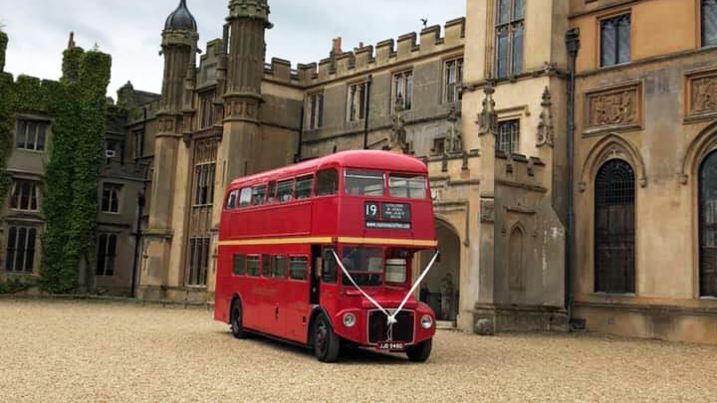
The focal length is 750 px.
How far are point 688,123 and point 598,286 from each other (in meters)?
5.06

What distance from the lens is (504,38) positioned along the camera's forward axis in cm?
2372

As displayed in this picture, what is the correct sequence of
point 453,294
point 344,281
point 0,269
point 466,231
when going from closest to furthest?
point 344,281
point 466,231
point 453,294
point 0,269

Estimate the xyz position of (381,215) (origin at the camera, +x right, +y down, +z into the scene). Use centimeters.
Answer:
(43, 26, 1375)

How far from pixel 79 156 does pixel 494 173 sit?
23.0 metres

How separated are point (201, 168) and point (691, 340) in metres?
23.4

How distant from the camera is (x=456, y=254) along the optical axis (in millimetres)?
25406

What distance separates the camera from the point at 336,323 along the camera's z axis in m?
13.3

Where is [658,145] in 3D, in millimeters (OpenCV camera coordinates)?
(8055, -1496, 20156)

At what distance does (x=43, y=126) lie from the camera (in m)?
35.8

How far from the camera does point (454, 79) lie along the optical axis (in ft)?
90.3

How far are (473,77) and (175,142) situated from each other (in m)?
17.9

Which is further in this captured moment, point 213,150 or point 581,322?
point 213,150

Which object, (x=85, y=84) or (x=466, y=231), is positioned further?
(x=85, y=84)

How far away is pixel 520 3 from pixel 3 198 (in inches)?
958

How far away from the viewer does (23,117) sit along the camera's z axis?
3512cm

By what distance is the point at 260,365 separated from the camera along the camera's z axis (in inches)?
498

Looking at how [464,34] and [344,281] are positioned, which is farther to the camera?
[464,34]

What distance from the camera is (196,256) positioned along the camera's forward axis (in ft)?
113

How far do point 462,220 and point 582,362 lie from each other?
7.26m

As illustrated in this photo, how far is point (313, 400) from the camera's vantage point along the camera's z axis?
368 inches

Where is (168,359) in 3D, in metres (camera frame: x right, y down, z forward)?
(-3.27, 2.73, 12.97)

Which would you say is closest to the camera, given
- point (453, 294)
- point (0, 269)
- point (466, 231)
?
point (466, 231)
